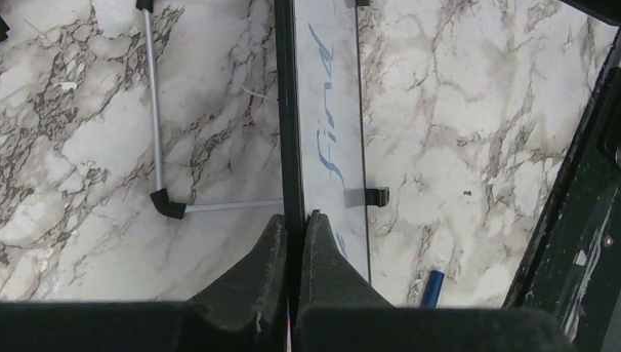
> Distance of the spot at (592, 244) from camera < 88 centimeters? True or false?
True.
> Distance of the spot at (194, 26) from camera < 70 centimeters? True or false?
True.
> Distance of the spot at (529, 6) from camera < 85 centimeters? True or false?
True.
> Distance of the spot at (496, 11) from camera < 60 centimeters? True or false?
True.
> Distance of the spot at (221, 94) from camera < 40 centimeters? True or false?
True.
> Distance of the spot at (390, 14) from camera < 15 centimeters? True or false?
False.
